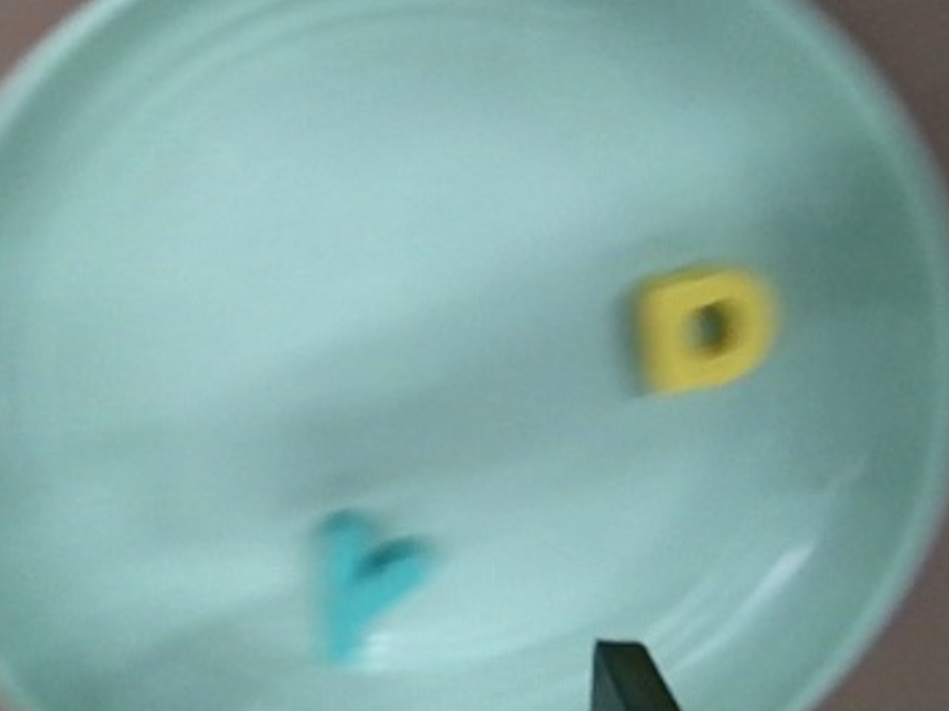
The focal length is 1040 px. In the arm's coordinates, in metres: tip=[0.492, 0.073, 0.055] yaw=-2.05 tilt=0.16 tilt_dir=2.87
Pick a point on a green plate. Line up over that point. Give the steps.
Green plate: at (290, 455)
Going straight down, the gripper lands at: (301, 503)
Error right in the picture ≈ -0.002 m
Error up in the picture ≈ 0.011 m
Picture right, in the arm's axes = (cos(yaw), sin(yaw)) = (cos(-2.05), sin(-2.05)) = (-0.461, -0.887)
Picture up, in the arm's axes = (-sin(yaw), cos(yaw)) = (0.887, -0.461)
Move = error right × picture right + error up × picture up = -0.002 × (-0.461, -0.887) + 0.011 × (0.887, -0.461) = (0.011, -0.003) m
Target = tip + move = (0.492, 0.073) + (0.011, -0.003) = (0.503, 0.070) m
Distance to move = √(0.011² + (-0.003)²) = 0.011 m
Lined up before moving (within 0.02 m)? 0.011 < 0.02, so yes
